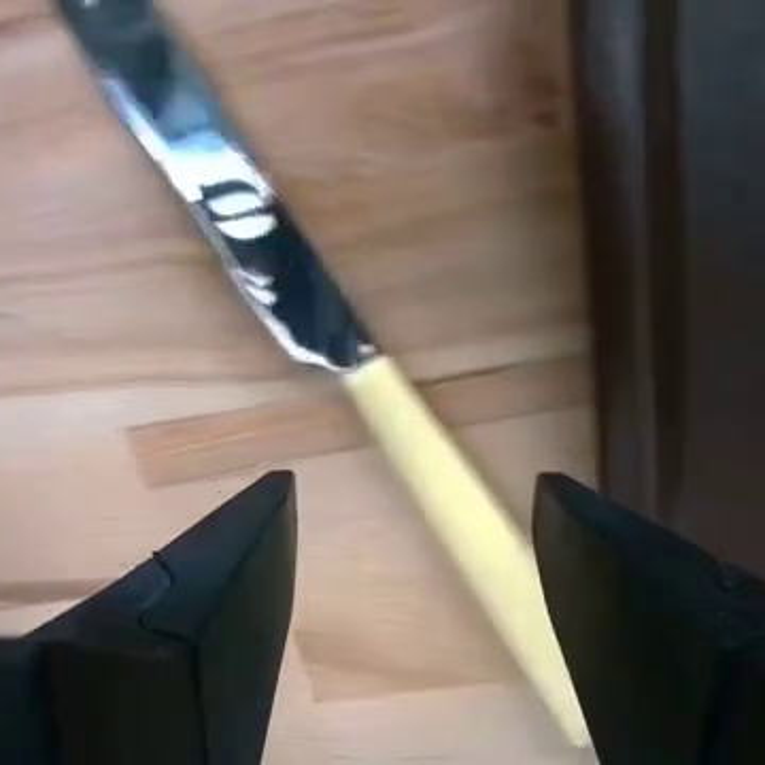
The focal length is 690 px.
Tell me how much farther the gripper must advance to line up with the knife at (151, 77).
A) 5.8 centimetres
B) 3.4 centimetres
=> B
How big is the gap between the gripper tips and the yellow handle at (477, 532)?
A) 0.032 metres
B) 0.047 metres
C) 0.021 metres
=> B
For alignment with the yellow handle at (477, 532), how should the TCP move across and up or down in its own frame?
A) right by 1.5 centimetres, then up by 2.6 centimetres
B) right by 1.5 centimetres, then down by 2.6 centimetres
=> B
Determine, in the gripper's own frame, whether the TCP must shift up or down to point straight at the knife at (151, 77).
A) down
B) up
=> B
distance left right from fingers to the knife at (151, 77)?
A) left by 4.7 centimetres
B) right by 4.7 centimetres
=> A
